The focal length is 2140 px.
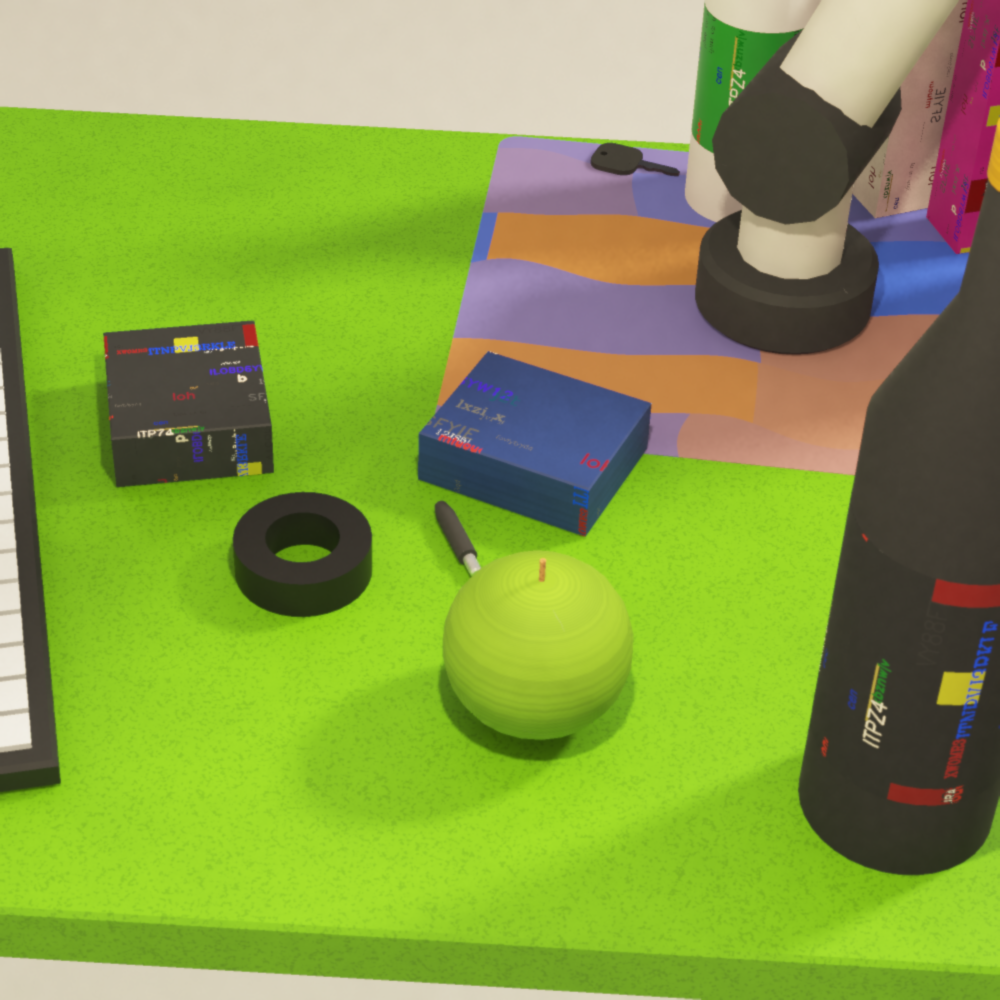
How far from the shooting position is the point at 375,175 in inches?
46.08

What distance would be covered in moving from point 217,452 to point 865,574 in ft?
1.122

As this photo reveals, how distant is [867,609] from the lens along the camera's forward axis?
0.742 metres

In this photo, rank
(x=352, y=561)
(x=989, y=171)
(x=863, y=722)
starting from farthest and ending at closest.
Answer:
(x=352, y=561), (x=863, y=722), (x=989, y=171)

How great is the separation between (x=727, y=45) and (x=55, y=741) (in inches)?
19.63

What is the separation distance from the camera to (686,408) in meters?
1.022

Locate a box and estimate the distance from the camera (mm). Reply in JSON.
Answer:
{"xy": [187, 403], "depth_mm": 967}

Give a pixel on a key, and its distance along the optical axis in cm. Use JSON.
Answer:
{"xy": [625, 161], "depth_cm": 118.3}

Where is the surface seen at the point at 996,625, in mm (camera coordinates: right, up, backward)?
(168, -43, -726)

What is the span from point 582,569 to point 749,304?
0.833 feet

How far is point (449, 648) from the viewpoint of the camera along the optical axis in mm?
833

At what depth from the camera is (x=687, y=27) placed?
10.323ft

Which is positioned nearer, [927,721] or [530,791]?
[927,721]

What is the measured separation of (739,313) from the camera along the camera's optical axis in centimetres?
104.7

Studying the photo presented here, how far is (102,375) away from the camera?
40.46 inches

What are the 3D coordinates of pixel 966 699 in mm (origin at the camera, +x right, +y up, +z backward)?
(163, -70, -748)

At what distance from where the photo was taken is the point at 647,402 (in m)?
0.979

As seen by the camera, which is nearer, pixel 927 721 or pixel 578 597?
pixel 927 721

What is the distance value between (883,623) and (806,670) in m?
0.156
